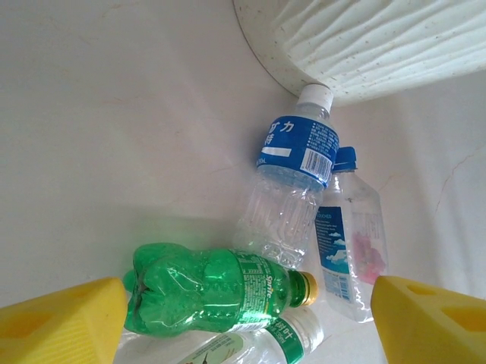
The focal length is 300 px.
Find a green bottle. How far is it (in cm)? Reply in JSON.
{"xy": [213, 290], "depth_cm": 19.5}
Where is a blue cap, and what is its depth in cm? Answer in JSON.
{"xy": [345, 162], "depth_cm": 28.4}
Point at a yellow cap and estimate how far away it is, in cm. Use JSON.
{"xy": [311, 283], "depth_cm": 26.5}
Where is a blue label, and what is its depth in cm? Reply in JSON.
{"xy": [301, 144], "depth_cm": 23.5}
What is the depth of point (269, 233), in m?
0.223
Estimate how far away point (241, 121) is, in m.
0.278
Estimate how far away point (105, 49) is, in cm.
22.7
